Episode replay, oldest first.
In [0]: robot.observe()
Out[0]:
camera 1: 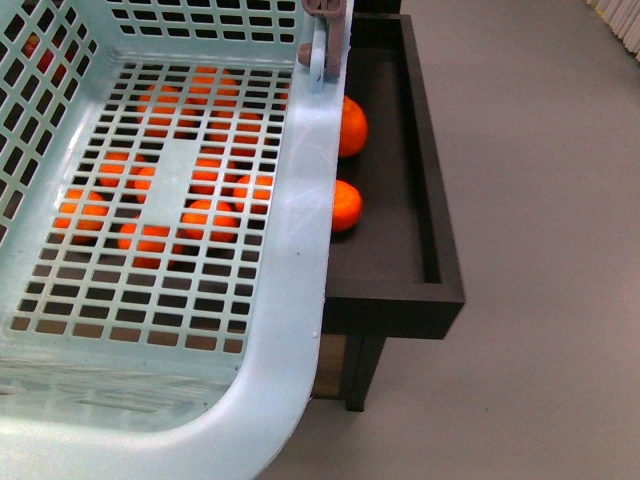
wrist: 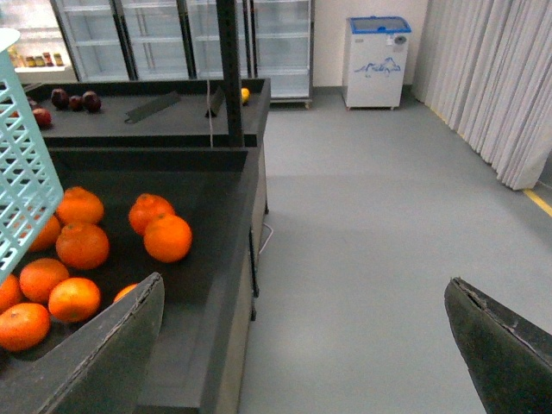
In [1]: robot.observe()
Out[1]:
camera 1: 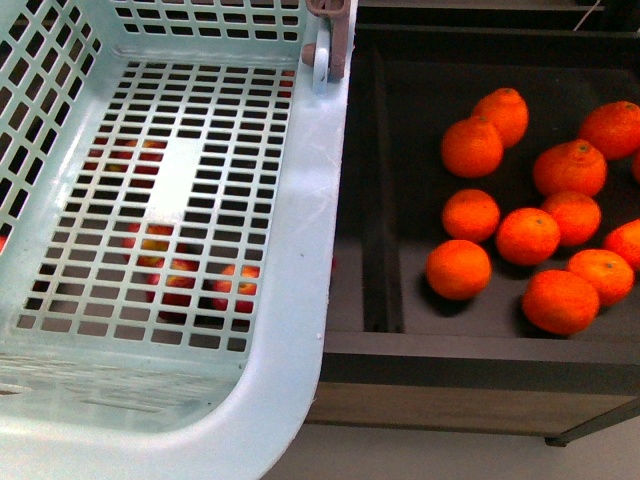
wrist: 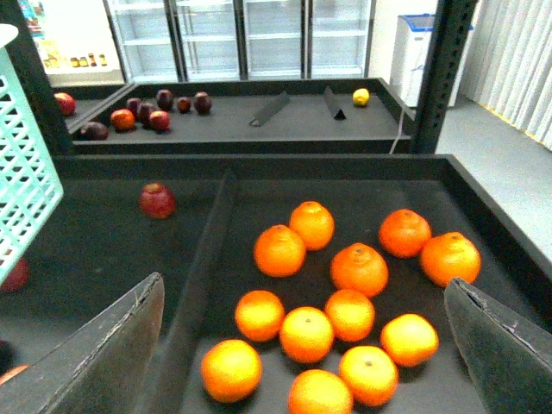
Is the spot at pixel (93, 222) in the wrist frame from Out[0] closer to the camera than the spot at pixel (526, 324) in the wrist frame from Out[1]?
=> no
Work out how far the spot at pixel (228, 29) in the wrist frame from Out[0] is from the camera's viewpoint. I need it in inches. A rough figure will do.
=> 33 in
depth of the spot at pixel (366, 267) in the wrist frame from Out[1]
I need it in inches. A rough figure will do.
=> 22 in
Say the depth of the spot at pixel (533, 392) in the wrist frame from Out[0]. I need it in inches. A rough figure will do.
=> 3 in
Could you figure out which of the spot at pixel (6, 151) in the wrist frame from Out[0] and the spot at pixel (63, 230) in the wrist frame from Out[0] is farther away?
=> the spot at pixel (63, 230) in the wrist frame from Out[0]
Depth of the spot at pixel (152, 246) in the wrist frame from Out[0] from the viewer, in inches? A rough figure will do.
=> 27 in
